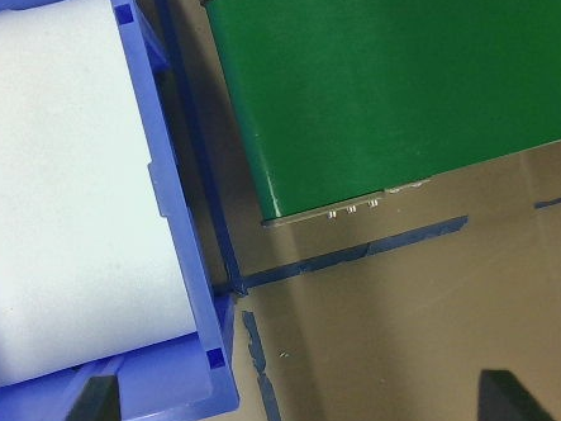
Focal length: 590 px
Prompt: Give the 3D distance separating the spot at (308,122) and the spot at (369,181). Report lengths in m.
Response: 0.055 m

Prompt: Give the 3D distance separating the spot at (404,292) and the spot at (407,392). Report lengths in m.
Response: 0.077 m

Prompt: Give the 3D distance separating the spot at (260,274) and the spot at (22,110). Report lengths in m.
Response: 0.212 m

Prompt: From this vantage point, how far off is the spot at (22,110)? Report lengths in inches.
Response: 15.9 in

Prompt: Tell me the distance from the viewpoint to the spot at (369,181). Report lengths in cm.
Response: 38.2 cm

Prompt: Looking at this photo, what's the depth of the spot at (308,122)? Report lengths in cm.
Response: 37.9 cm

